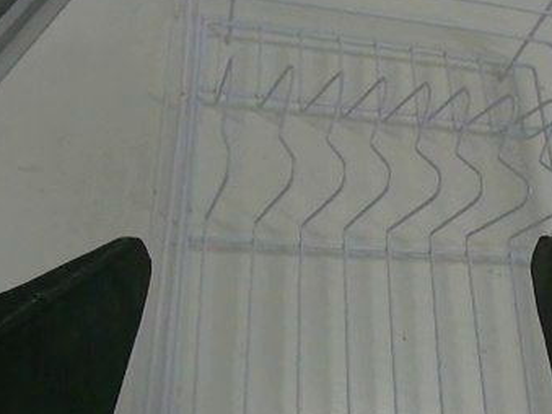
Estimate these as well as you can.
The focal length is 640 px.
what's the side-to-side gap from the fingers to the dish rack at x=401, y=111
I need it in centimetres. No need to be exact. 4cm to the right
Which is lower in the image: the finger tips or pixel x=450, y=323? pixel x=450, y=323
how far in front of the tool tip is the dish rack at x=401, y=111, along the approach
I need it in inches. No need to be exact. 10in
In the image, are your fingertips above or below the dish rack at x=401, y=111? below
